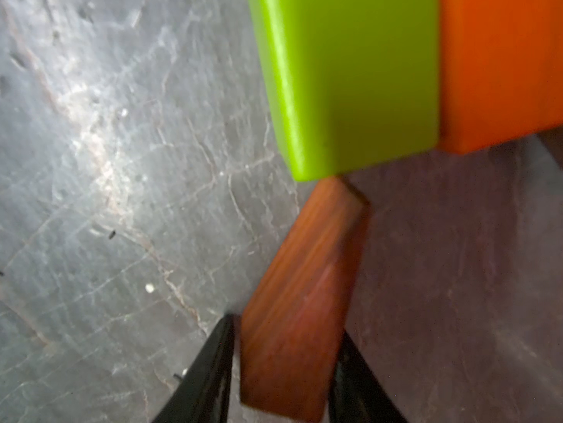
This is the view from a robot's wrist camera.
Question: Is the green block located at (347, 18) leftwards compared to the claw?
Answer: No

Question: Where along the depth axis is the green block, counting from the camera? Roughly is fine.
Answer: From the lens, the green block is about 42 mm away.

Question: In the wrist camera image, does the gripper need to move up or down to point straight at the green block?
Answer: In the wrist camera image, pointing straight at the green block requires the gripper to move up.

